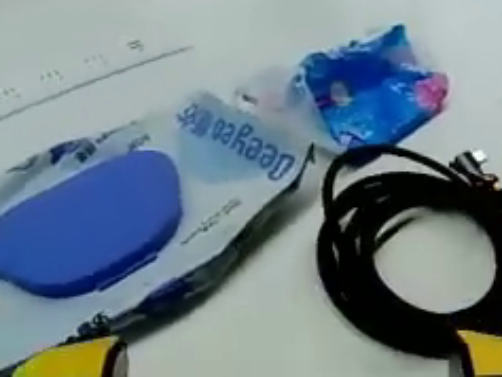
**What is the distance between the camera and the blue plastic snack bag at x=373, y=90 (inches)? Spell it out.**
twelve inches

